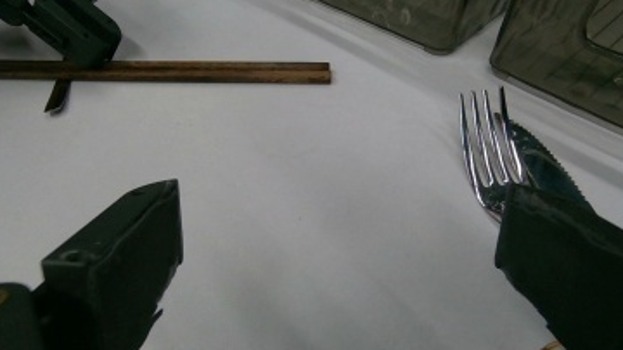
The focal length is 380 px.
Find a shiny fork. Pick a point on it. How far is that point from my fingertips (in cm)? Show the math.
Where the fingertips would meet: pixel (330, 191), depth ≈ 11.2 cm
Shiny fork: pixel (494, 163), depth ≈ 16.1 cm
Ahead = object depth - fingertip depth = 16.1 - 11.2 = 4.9 cm
Right of the fingertips ≈ 7.4 cm
Down from the fingertips ≈ -0.9 cm
Straight-line distance = √(ahead² + right² + down²) = √(4.9² + 7.4² + (-0.9)²) = 8.9 cm
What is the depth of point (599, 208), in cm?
14.4
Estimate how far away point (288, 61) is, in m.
0.222
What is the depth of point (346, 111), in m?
0.191
